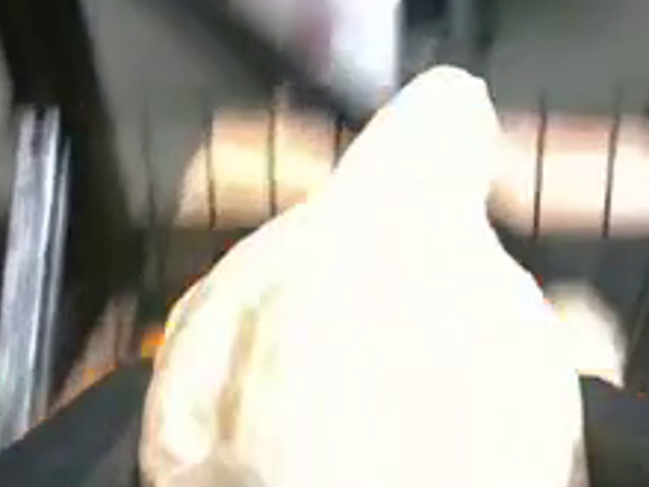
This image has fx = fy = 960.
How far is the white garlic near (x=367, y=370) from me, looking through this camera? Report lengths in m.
~0.088m.

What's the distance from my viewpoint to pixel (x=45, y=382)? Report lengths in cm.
~42.9cm.

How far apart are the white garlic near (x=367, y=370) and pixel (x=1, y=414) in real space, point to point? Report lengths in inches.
~14.4in.

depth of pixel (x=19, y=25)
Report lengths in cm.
~40.7cm.

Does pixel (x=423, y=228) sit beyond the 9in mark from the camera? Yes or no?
No.

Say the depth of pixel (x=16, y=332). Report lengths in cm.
~43.3cm.

